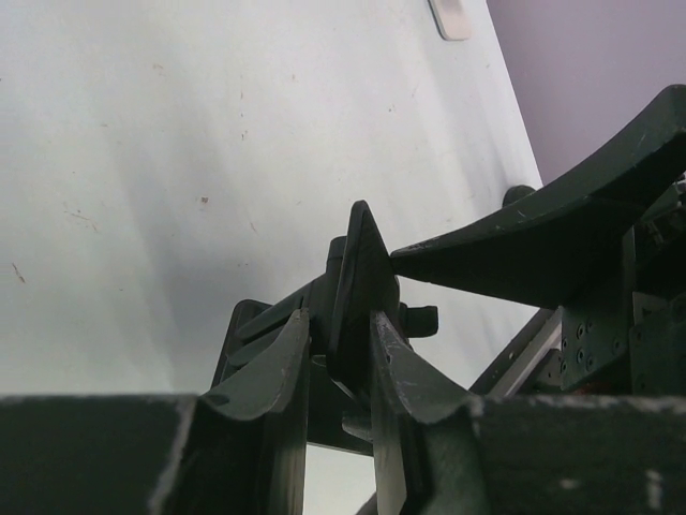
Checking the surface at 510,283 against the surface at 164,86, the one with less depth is the surface at 510,283.
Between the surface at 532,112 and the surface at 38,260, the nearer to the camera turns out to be the surface at 38,260.
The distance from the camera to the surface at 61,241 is 211 millimetres.
